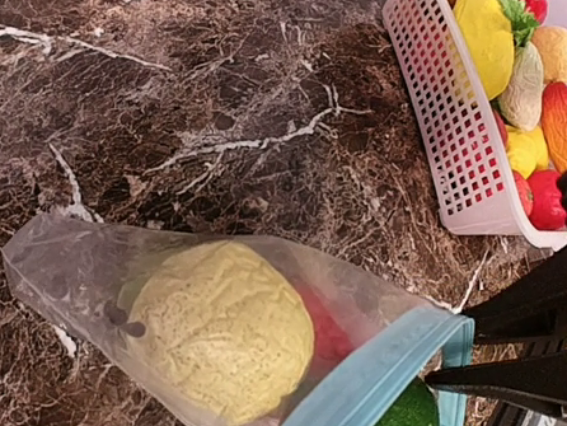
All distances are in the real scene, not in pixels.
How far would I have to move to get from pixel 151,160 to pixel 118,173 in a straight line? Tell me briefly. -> 1.0 inches or so.
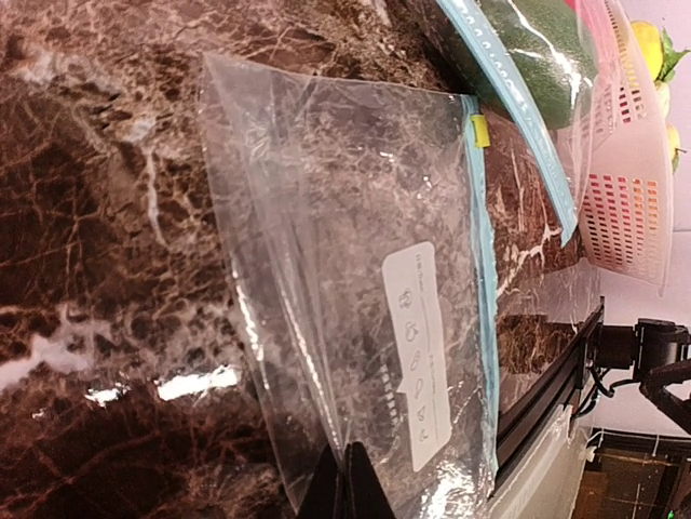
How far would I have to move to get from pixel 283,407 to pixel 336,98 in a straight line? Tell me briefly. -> 3.4 inches or so.
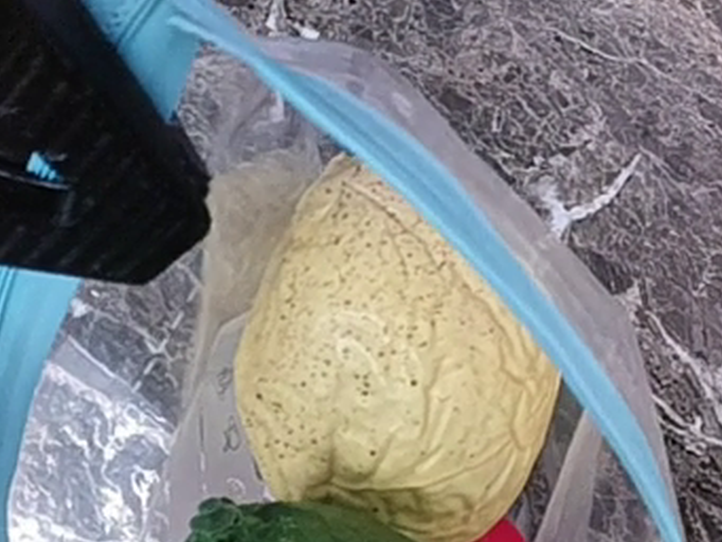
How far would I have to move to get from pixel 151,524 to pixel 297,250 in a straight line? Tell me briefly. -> 5.8 inches or so.
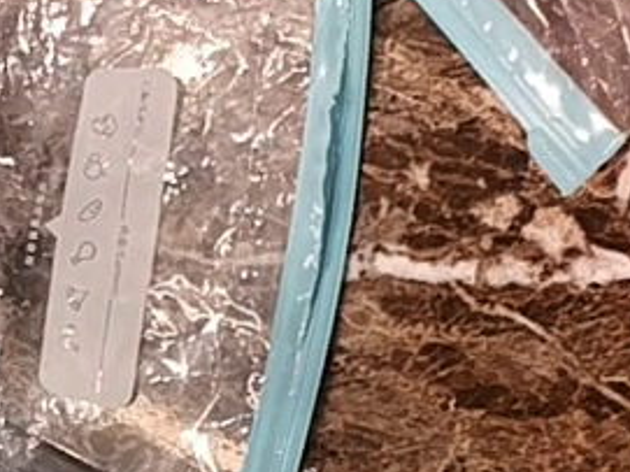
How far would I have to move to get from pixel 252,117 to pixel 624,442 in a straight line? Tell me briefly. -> 4.6 inches or so.
